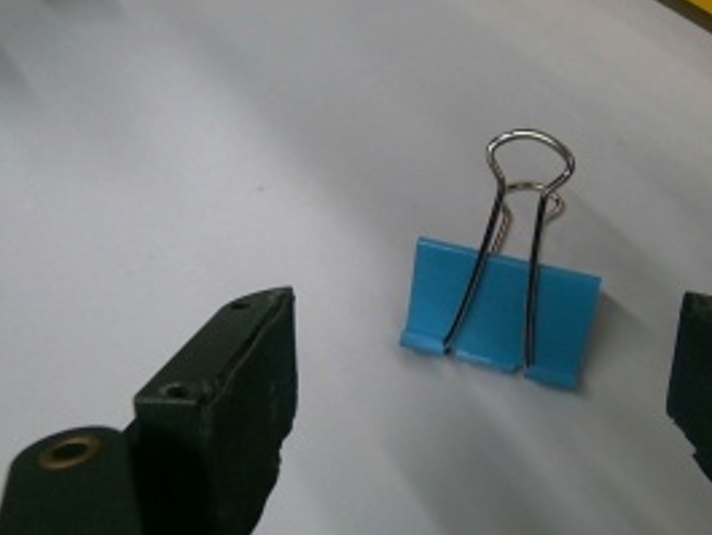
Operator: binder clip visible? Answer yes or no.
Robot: Yes
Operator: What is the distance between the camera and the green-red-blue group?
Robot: Not visible
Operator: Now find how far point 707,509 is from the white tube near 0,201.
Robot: Not in the image
